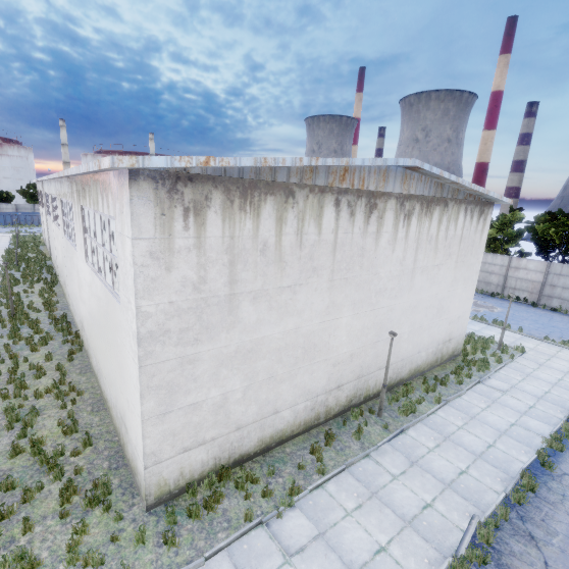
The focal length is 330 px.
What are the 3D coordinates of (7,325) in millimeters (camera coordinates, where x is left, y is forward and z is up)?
(15275, 17362, -2275)

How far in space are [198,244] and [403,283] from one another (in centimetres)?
853

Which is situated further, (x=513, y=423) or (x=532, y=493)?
(x=513, y=423)

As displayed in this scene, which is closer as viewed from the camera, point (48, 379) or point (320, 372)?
point (320, 372)

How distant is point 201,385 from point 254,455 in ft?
11.1

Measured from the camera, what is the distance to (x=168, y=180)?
20.8 feet

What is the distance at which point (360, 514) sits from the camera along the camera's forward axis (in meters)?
8.36

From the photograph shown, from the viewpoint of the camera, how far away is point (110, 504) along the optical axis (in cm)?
785

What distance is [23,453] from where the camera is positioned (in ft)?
30.3

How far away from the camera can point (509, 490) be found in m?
9.34

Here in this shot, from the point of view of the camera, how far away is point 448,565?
7230 mm

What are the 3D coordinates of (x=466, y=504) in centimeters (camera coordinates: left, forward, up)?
(-484, 895, -587)

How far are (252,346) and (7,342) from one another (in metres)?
14.6

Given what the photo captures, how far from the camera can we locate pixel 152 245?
6.45m

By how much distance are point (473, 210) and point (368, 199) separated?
290 inches

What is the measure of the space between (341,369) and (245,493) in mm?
4860

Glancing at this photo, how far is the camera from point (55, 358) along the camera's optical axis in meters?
14.5

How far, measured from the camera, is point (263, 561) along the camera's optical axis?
708 cm

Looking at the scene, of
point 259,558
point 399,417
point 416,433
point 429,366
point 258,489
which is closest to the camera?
point 259,558

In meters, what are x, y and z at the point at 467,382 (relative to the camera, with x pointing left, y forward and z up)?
(-8.28, 15.19, -4.46)

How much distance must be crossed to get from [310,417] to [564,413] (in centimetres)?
1051

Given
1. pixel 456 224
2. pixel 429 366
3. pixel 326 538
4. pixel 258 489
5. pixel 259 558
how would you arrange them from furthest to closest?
pixel 429 366 → pixel 456 224 → pixel 258 489 → pixel 326 538 → pixel 259 558

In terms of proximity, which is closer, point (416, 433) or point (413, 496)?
point (413, 496)
